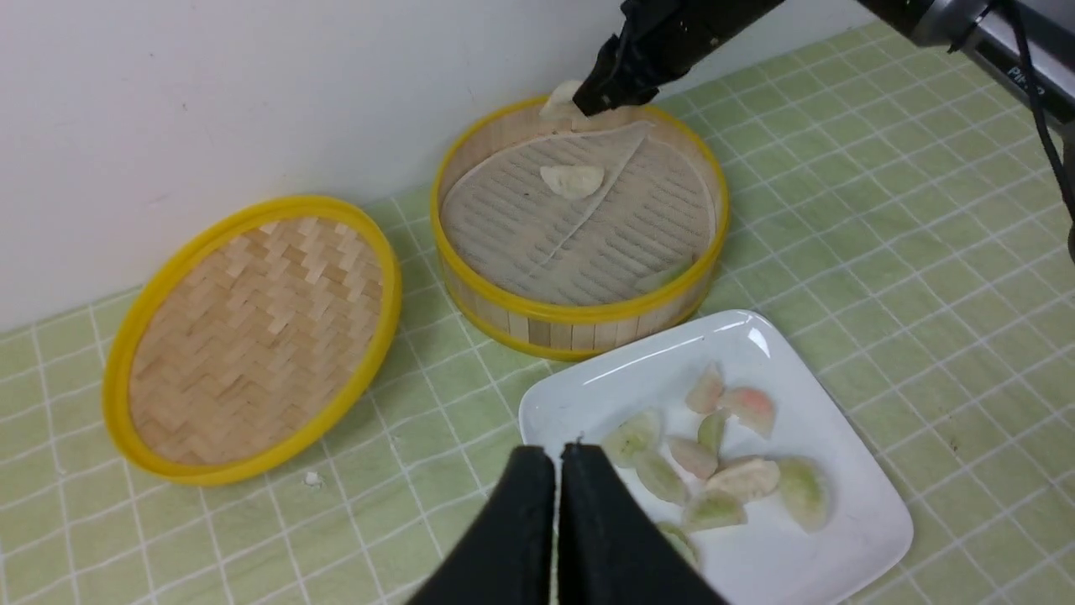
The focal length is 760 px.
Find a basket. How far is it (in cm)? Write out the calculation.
Location: (248, 354)
Opposite edges: (131, 462), (372, 222)
Apparent span = sqrt((372 - 131)^2 + (462 - 222)^2) = 340 px
Real span: about 25.7 cm
Depth = focal length * real span / apparent span = 760 * 25.7 / 340 = 57.4 cm
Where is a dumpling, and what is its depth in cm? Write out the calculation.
Location: (748, 477)
Opposite edges: (721, 469), (776, 488)
Apparent span = sqrt((776 - 721)^2 + (488 - 469)^2) = 58 px
Real span: about 4.1 cm
Depth = focal length * real span / apparent span = 760 * 4.1 / 58 = 53.7 cm
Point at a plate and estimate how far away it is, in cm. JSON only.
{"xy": [770, 564], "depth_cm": 53.7}
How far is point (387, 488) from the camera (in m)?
0.58
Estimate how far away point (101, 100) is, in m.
0.56
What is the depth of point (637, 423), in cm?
58.0
